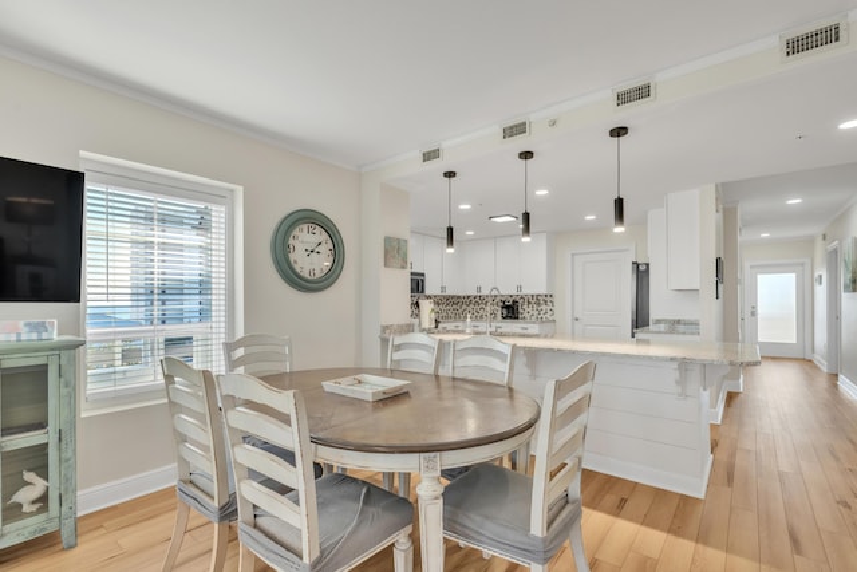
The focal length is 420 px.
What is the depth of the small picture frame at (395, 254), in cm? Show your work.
Endpoints: (395, 237), (395, 269)
Physical size ≈ 29.5 cm
Apparent size = 269 - 237 = 32 px
Depth = focal length · physical size / apparent size = 420 · 29.5 / 32 = 387.2 cm
